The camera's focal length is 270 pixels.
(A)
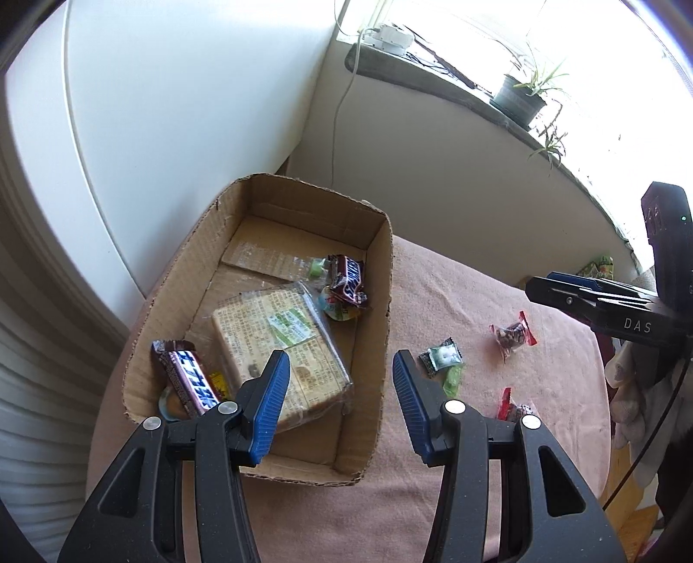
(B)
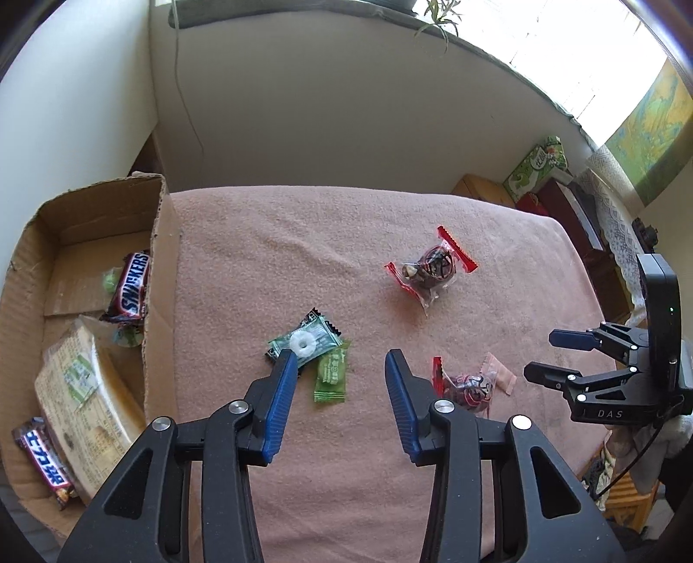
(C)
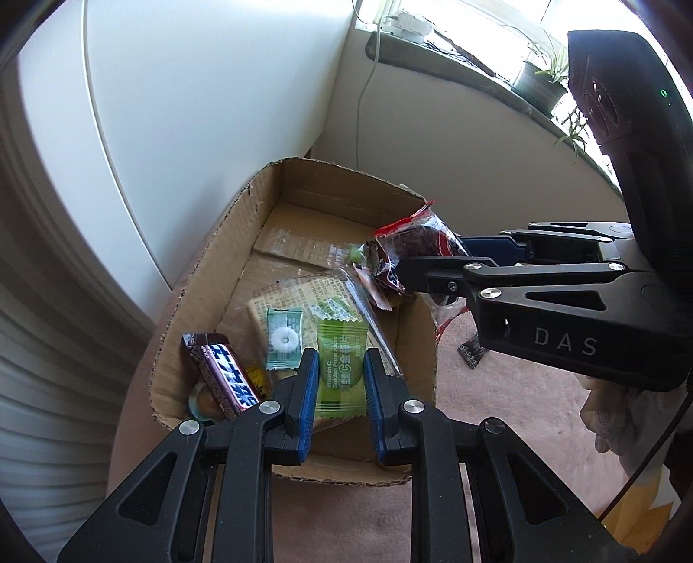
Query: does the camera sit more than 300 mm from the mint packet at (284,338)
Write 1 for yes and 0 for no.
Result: 0
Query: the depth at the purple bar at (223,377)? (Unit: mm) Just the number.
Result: 149
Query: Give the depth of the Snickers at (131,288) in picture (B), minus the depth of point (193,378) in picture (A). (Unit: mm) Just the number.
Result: -21
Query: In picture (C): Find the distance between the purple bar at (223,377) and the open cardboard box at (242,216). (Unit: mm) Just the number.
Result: 135
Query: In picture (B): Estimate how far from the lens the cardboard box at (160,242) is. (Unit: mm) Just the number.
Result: 139
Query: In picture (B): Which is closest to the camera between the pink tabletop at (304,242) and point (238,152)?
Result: pink tabletop at (304,242)
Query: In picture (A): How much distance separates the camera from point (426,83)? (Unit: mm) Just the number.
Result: 465
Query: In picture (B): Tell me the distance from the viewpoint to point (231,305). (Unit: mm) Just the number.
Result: 186
